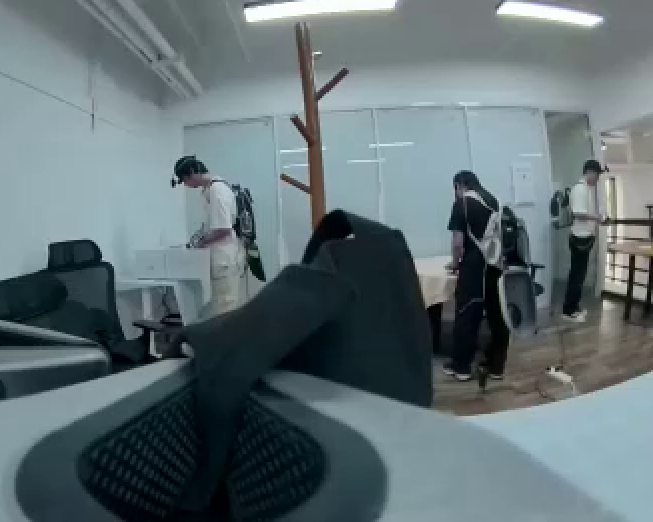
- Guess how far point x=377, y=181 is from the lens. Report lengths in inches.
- Somewhere near 126.1 inches.
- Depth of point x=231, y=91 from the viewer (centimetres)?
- It's 286.5 centimetres away.
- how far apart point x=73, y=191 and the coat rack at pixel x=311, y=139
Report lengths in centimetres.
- Estimated: 186.7 centimetres.
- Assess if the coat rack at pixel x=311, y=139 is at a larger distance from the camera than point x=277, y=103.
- no
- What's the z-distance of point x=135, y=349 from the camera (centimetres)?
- That's 141.4 centimetres.
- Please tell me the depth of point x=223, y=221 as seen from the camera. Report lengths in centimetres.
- 210.2 centimetres or so.
